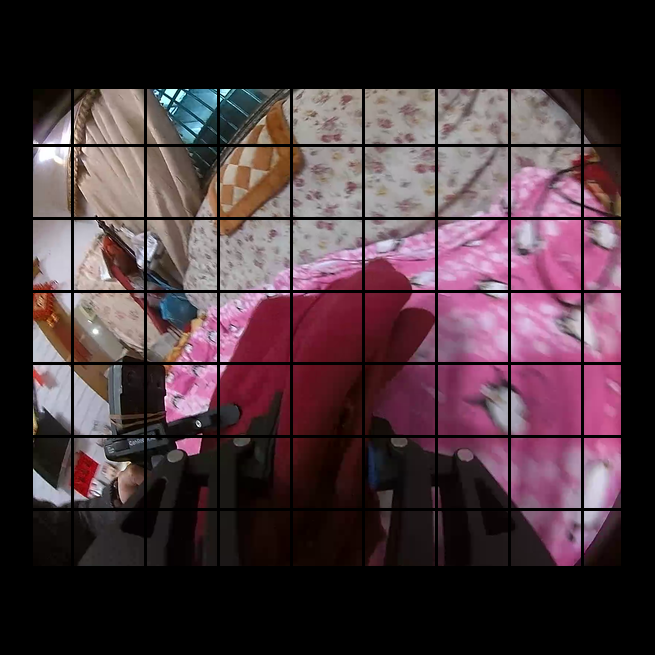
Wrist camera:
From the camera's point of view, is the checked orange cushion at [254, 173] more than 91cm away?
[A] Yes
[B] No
B
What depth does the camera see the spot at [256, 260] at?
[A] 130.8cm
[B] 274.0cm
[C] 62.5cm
C
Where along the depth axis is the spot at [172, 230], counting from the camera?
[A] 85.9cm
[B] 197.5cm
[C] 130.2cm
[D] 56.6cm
A
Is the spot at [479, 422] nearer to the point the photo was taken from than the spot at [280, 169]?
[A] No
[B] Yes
B
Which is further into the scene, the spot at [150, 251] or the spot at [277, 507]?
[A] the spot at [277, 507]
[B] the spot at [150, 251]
B
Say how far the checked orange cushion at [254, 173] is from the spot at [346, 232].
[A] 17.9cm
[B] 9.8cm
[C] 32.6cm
C
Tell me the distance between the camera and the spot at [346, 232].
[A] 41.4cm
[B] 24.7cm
A
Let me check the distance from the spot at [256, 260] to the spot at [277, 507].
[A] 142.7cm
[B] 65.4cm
B
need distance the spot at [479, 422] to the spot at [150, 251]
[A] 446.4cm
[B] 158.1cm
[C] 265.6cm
B
